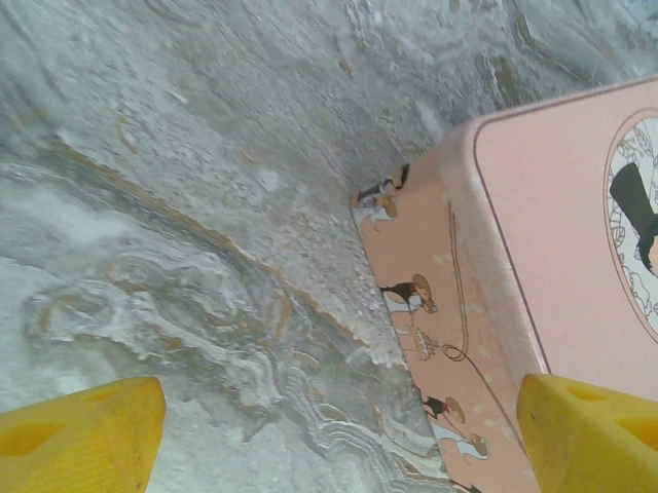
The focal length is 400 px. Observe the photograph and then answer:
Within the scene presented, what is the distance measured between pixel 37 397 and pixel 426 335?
15.7 cm

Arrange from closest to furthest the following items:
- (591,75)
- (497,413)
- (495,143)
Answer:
(495,143), (497,413), (591,75)

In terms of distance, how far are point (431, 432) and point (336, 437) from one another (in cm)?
5.7

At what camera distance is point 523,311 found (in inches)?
5.44

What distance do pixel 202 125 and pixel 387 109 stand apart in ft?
0.349

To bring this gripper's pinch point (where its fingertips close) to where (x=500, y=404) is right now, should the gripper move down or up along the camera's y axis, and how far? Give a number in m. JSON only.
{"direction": "down", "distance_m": 0.028}

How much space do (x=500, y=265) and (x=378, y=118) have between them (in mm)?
124

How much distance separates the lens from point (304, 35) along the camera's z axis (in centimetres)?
21.4

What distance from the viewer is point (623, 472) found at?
0.200 feet

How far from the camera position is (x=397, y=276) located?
0.195 meters

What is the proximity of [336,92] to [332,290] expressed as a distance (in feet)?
0.350

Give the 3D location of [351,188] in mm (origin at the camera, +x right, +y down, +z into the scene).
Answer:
(9, -31, 214)

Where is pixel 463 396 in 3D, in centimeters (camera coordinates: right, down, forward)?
(5.8, 6.8, 18.1)

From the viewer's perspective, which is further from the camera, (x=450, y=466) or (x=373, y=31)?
(x=373, y=31)

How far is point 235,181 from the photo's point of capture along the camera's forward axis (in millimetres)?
186

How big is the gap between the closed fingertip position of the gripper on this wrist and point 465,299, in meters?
0.085

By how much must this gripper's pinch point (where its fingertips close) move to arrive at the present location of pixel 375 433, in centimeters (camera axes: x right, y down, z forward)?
(1.9, 5.8, 10.6)

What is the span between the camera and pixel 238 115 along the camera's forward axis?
0.191m

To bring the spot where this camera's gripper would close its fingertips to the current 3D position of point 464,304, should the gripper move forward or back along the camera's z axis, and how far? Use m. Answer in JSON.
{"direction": "forward", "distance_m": 0.068}

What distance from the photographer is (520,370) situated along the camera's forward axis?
145 mm

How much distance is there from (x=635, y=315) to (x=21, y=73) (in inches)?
10.43

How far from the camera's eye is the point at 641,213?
180 millimetres

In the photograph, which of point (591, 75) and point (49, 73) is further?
point (591, 75)

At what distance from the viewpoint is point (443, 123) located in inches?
9.91

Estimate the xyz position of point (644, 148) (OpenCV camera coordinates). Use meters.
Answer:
(0.147, -0.047, 0.189)

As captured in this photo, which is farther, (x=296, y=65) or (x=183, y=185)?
(x=296, y=65)

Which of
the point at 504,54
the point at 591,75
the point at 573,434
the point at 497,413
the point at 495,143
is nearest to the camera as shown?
the point at 573,434
